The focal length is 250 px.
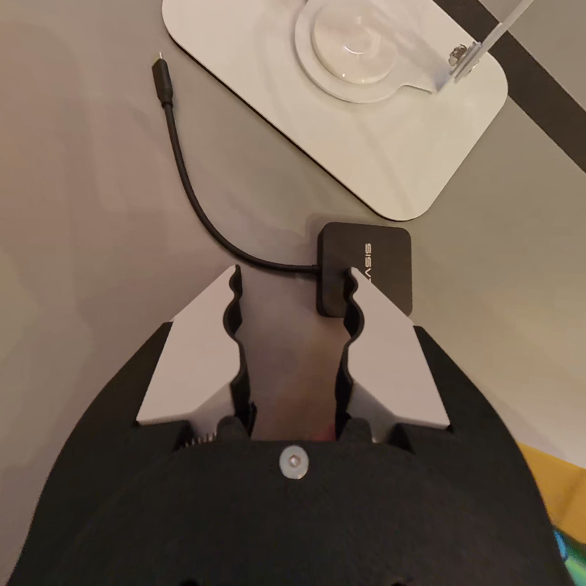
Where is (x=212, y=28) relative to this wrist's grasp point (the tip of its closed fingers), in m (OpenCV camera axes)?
(-0.055, -0.162, 0.012)

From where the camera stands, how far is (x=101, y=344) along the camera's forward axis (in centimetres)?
14.1

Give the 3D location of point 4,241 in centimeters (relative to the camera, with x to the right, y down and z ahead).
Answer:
(-16.3, -2.9, 13.9)

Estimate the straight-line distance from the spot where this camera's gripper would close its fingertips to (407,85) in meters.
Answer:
0.162

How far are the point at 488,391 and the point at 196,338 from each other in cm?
20.1

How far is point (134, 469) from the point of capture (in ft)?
0.169

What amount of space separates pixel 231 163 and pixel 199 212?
0.137ft

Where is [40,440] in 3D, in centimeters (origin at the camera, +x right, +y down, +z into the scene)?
(-13.6, 8.0, 13.3)

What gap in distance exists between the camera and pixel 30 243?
14.1cm

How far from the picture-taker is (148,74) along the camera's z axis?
15.9 centimetres

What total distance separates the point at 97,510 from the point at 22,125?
8.33 inches

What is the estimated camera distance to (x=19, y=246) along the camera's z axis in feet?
0.459

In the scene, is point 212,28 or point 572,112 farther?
point 572,112

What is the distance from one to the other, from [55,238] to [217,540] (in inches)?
7.00

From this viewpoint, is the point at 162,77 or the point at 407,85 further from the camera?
the point at 407,85

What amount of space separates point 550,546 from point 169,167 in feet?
0.684

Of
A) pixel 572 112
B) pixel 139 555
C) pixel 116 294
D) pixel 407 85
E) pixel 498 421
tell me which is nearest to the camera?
pixel 139 555

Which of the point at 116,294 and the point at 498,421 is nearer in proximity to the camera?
the point at 498,421

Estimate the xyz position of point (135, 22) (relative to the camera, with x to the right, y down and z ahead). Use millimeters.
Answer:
(-103, -177, 161)

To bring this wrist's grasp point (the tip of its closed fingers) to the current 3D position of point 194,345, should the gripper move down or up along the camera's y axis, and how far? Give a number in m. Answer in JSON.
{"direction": "down", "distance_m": 0.032}

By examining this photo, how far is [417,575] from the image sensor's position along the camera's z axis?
3.7cm

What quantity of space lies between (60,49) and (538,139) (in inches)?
13.75

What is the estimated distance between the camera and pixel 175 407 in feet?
0.207

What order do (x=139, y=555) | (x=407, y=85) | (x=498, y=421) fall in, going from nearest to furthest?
(x=139, y=555) → (x=498, y=421) → (x=407, y=85)

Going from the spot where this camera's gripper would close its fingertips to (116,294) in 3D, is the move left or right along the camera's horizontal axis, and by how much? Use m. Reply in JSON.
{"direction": "left", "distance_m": 0.105}

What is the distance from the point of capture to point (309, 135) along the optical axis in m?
0.169

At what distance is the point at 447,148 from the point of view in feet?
0.602
